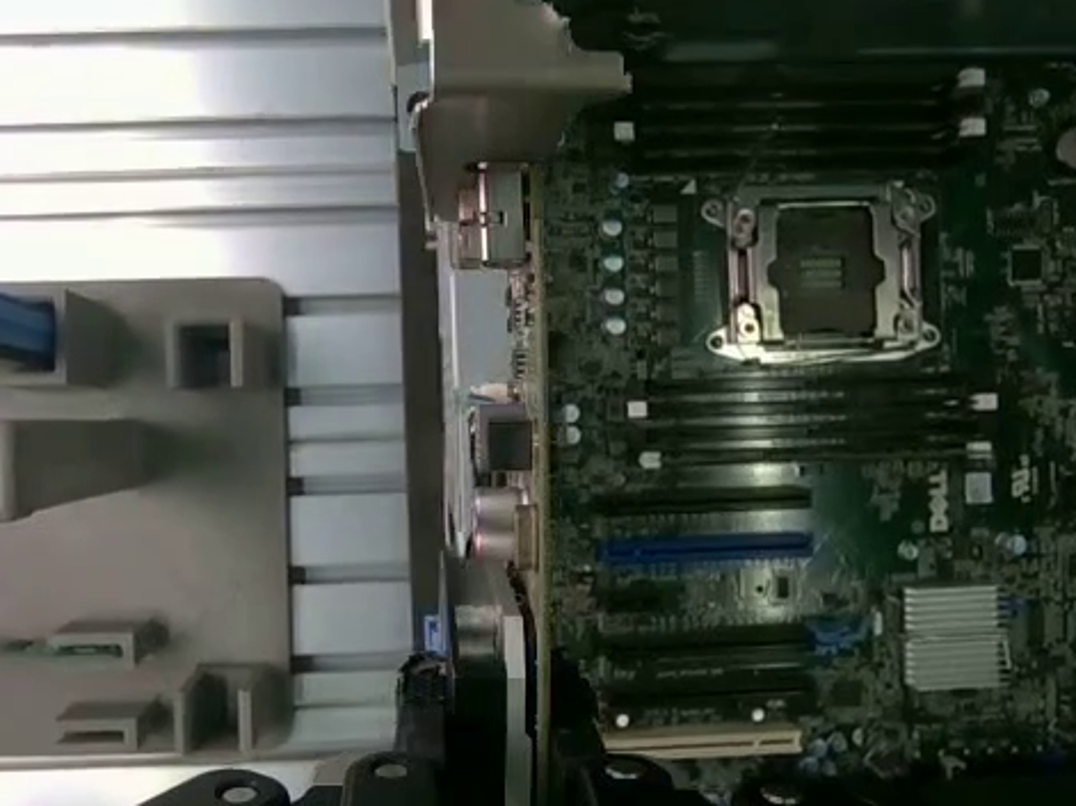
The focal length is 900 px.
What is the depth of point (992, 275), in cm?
38.8
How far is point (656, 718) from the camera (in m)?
0.385
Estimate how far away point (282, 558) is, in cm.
39.5
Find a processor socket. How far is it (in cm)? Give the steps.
Location: (825, 279)
Edges: (729, 276), (919, 270)
Apparent span = √((919 − 729)² + (276 − 270)²) = 190 px
True span ≈ 8.2 cm
Distance = focal length × true span / apparent span = 900 × 8.2 / 190 = 38.8 cm
